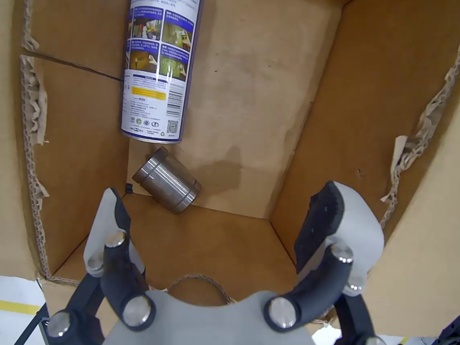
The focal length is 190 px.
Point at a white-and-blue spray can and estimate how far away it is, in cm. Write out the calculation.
Pixel: (157, 63)
Edges: (125, 52), (192, 60)
Apparent size = √((192 − 125)² + (60 − 52)²) = 67 px
Physical size ≈ 5.8 cm
Depth = focal length × physical size ÷ apparent size = 190 × 5.8 ÷ 67 = 16.4 cm
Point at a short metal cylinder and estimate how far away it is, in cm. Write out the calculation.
Pixel: (167, 185)
Edges: (146, 161), (191, 203)
Apparent size = √((191 − 146)² + (203 − 161)²) = 62 px
Physical size ≈ 6.9 cm
Depth = focal length × physical size ÷ apparent size = 190 × 6.9 ÷ 62 = 21.1 cm
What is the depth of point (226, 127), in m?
0.25
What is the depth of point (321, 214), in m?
0.09
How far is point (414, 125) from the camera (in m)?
0.11
